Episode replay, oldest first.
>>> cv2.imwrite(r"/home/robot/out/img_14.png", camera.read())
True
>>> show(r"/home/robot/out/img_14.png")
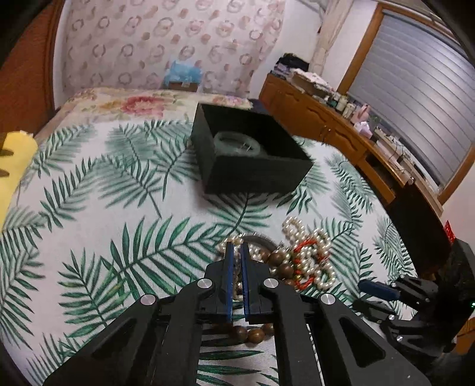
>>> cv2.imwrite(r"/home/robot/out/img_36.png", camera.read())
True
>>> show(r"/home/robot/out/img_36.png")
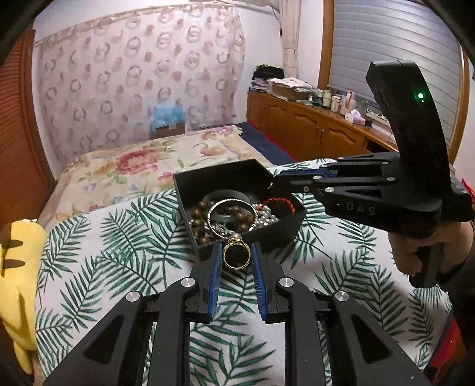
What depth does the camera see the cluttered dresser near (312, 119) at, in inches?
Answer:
53.2 in
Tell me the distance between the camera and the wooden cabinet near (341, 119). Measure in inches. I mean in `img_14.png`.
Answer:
49.4 in
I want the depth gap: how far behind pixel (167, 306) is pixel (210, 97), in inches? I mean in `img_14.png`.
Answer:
43.5 in
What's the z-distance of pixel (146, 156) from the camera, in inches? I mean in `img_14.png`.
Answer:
8.3 in
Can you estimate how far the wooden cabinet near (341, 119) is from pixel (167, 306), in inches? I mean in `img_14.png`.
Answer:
66.2 in
